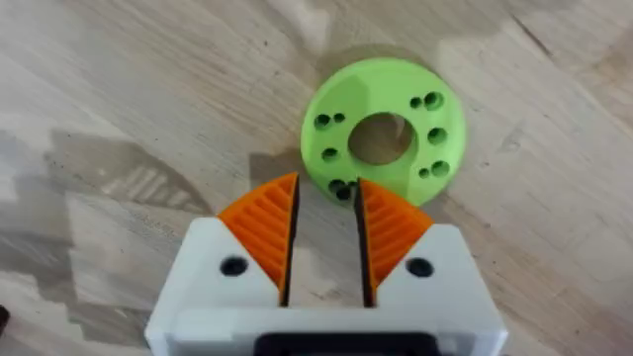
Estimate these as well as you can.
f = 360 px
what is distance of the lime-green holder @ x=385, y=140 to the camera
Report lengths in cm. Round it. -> It's 22 cm away.
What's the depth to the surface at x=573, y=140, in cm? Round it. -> Roughly 22 cm from the viewpoint.
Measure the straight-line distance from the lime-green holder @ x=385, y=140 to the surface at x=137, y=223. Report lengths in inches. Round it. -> Around 7 in, point to point.
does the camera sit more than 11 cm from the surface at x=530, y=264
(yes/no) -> yes
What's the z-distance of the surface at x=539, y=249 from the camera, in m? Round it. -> 0.25 m, roughly.
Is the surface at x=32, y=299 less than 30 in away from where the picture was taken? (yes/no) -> yes
